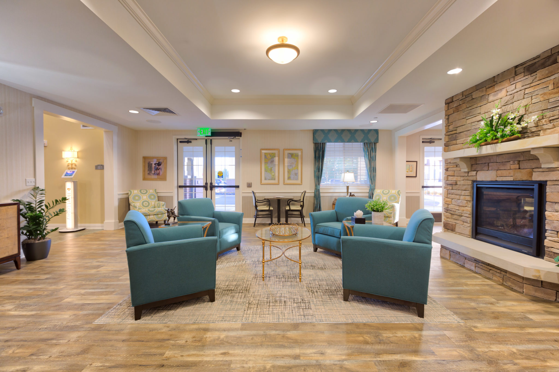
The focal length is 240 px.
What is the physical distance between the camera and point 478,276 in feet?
10.0

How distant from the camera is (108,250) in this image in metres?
4.12

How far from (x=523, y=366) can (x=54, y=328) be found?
136 inches

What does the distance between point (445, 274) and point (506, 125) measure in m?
1.96

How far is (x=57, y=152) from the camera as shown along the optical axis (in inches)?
227

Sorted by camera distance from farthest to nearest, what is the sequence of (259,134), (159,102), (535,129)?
(259,134), (159,102), (535,129)

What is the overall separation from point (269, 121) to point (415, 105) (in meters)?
2.94

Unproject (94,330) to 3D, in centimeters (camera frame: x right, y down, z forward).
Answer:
(-149, 117, 194)

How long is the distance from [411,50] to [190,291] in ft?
12.0

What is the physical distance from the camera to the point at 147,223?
2.40 m

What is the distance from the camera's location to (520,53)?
2561mm

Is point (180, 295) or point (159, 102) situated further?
point (159, 102)

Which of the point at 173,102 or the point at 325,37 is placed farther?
the point at 173,102

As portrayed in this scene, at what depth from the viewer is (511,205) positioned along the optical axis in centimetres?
304

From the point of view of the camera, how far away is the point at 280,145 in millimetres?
6602

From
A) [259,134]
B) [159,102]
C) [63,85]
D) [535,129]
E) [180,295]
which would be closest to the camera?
[180,295]

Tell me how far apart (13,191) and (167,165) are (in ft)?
10.7

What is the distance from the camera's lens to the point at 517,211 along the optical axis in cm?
296

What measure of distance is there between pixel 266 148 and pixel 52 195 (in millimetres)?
5293

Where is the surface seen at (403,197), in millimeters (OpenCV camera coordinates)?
(3379, 312, 6527)

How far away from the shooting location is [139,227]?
2090 mm

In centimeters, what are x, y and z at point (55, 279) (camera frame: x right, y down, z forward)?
(-273, 114, 293)

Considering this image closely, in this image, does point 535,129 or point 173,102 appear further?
point 173,102
